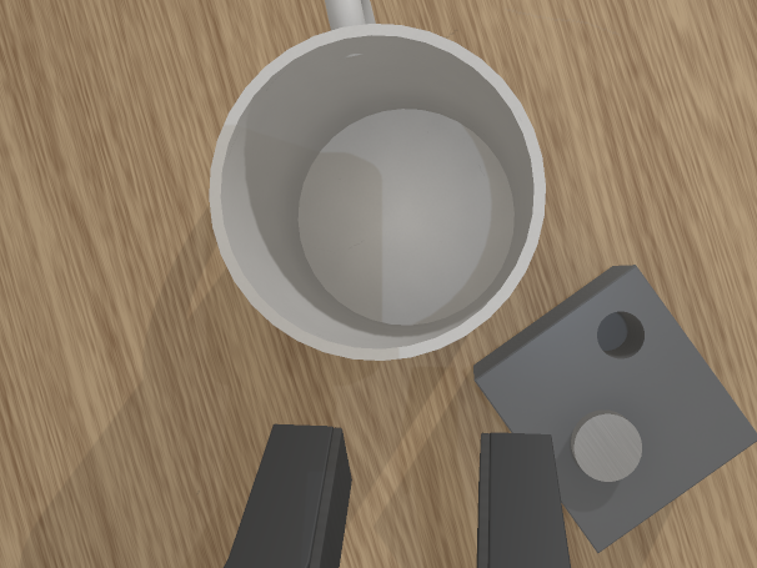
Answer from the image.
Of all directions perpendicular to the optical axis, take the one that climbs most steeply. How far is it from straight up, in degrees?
83
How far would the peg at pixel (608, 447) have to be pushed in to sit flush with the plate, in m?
0.008
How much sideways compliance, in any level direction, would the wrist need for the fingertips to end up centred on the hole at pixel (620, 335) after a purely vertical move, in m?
0.059
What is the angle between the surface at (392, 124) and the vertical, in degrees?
90
